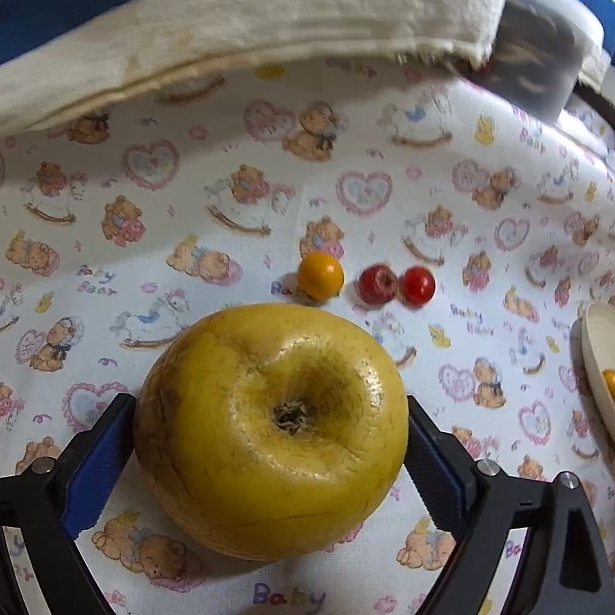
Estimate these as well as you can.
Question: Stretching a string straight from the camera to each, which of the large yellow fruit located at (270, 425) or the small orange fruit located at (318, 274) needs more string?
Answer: the small orange fruit

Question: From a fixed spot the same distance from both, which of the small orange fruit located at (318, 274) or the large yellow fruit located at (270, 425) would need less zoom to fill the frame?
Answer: the large yellow fruit

